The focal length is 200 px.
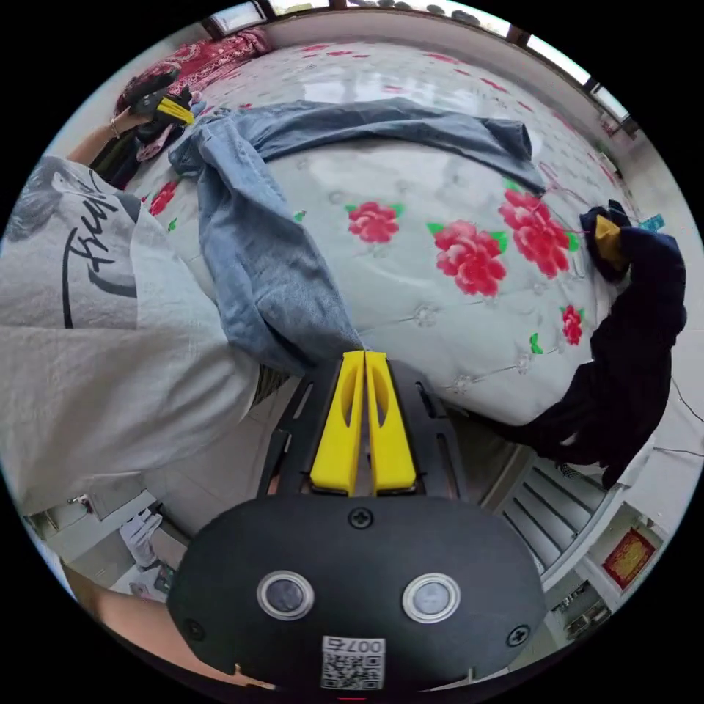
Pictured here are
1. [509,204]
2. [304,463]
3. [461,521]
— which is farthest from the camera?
[509,204]

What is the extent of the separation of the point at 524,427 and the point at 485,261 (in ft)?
0.978

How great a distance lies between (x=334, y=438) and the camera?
2.83 inches

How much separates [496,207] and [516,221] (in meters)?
0.043

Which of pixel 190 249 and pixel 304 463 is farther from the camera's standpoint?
pixel 190 249

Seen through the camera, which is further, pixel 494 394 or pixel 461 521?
pixel 494 394

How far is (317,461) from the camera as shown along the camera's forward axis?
6.5 centimetres

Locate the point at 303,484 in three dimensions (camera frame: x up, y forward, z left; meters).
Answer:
(-0.041, 0.059, 0.017)

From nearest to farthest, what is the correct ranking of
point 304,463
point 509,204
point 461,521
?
point 461,521 → point 304,463 → point 509,204

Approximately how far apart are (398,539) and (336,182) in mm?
387

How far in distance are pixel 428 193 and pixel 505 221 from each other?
0.139 m

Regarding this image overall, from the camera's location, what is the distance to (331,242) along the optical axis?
0.256 meters

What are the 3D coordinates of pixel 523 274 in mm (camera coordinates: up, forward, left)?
(135, 242, -269)

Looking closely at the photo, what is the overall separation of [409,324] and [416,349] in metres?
0.033

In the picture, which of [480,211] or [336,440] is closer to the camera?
[336,440]

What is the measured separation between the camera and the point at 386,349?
0.851 feet

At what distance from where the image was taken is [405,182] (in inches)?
9.64

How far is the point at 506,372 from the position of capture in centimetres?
25.1

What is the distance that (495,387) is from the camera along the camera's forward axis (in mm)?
255

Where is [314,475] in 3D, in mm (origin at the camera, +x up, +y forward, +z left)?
(-37, 60, 13)

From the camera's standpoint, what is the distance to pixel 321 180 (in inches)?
9.90

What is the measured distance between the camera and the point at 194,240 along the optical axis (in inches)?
10.58

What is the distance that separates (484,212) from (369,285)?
23.8 cm
